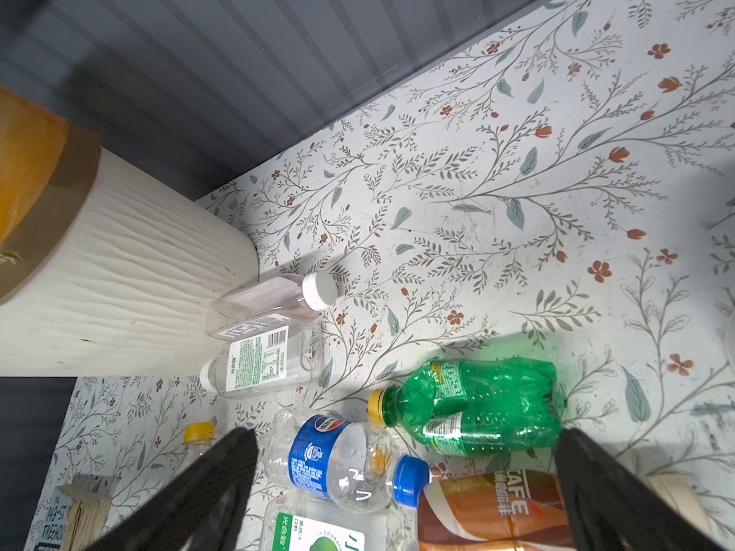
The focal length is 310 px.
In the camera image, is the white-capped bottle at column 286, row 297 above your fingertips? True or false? True
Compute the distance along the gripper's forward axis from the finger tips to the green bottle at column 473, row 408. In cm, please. ~9.8 cm
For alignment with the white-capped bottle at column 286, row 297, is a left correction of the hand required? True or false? True
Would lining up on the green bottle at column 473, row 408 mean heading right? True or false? True
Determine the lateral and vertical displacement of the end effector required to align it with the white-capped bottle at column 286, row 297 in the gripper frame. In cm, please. Left 13.6 cm; down 8.7 cm
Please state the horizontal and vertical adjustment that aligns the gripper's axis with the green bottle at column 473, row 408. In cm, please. Right 4.5 cm; down 9.7 cm
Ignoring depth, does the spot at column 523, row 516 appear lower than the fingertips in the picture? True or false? True
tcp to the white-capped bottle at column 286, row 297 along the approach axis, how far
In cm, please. ~22.5 cm
